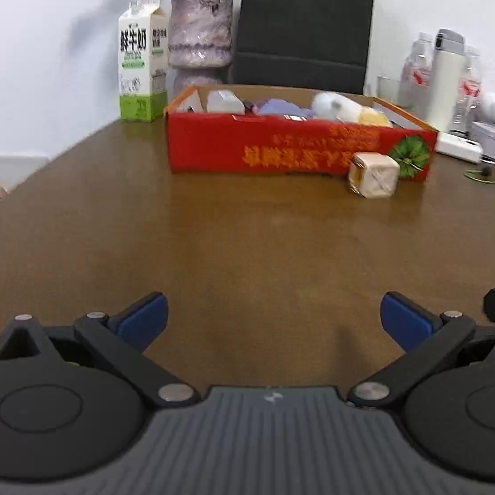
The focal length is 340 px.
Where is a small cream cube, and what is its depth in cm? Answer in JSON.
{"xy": [373, 175], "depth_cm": 34.1}
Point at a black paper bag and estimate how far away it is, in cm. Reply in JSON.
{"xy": [305, 25], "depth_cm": 55.4}
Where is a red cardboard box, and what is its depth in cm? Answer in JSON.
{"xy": [269, 148], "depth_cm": 36.6}
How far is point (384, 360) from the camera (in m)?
0.170
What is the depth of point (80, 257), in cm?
22.5
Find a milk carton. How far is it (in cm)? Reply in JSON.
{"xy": [143, 63], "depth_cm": 52.1}
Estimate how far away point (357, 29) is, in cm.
54.3
